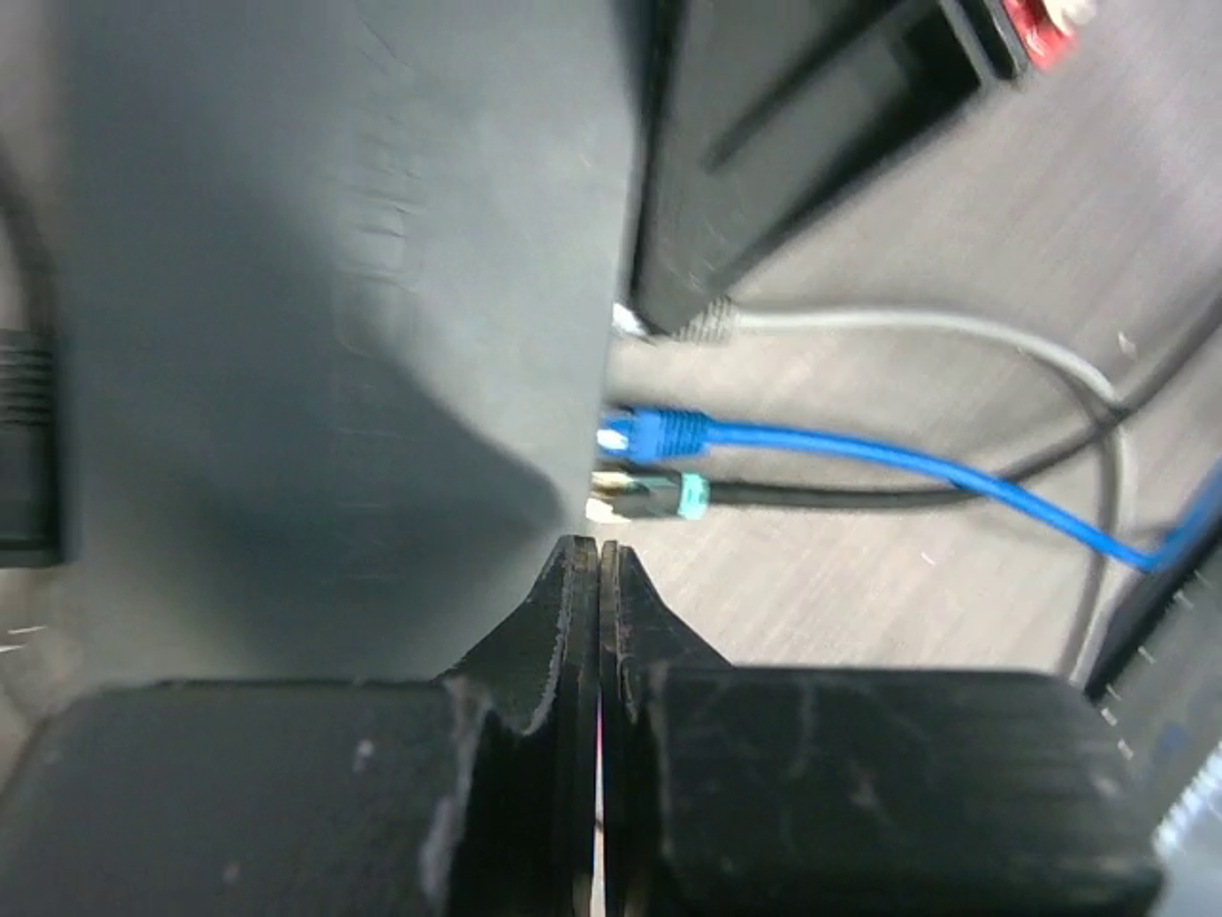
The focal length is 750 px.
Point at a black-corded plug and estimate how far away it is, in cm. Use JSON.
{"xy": [27, 371], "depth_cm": 13.2}
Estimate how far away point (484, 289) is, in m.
0.148
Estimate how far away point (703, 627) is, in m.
0.226
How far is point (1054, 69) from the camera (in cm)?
22.6
